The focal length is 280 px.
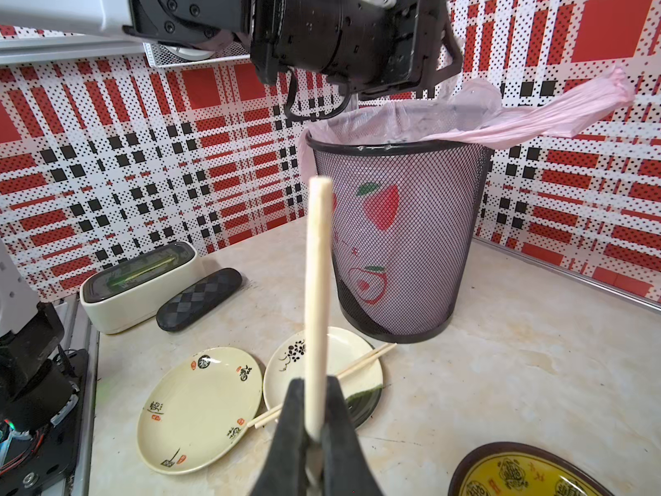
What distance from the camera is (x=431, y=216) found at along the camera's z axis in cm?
31.7

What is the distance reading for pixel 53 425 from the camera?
0.329m

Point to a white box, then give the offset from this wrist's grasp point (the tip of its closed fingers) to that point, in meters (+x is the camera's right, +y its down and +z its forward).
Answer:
(138, 283), offset (-0.336, 0.010, 0.373)

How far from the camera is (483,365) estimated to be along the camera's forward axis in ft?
1.257

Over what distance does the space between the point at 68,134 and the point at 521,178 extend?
88.4 cm

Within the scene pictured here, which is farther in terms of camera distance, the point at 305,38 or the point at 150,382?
the point at 150,382

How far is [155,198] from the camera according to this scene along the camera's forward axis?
609 millimetres

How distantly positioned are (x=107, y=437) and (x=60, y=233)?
1.397ft

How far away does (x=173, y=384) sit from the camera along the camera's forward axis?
1.218 feet

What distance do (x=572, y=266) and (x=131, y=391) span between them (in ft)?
2.562

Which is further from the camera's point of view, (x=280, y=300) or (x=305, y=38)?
(x=280, y=300)

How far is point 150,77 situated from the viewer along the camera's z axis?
0.531 meters

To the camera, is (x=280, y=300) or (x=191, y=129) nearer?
(x=280, y=300)

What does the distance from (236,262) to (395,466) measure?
48.3 centimetres

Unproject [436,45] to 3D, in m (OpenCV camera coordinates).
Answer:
(0.094, -0.169, 0.253)

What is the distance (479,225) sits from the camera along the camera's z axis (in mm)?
686

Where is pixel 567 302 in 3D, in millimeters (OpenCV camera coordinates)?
(371, 80, 467)

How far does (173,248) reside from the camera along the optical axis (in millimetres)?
561
